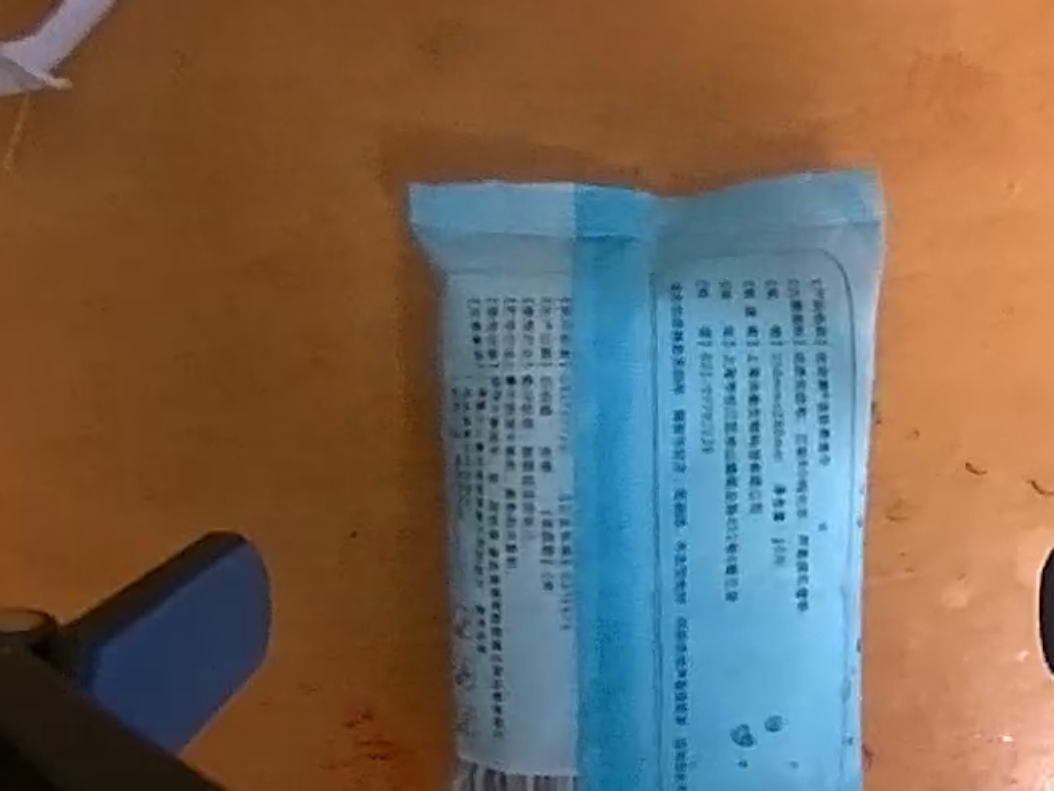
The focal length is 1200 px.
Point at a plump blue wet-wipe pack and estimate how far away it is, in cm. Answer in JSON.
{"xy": [653, 379], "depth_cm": 17.9}
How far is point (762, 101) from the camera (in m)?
0.201
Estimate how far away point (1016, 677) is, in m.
0.197
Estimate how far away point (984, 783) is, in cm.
19.7
